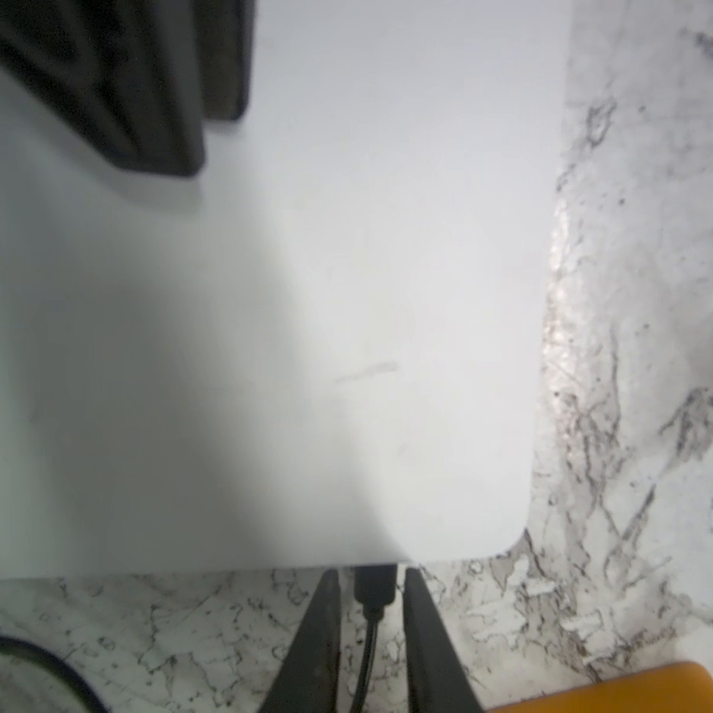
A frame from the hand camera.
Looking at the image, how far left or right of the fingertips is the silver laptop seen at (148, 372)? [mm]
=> The lateral offset of the silver laptop seen at (148, 372) from the gripper fingertips is 40 mm left.
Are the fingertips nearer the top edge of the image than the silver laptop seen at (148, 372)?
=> No.
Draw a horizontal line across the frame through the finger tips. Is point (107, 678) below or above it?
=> In the frame, point (107, 678) is below the finger tips.
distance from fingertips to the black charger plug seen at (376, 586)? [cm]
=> The straight-line distance between the gripper tips and the black charger plug seen at (376, 586) is 0.3 cm.
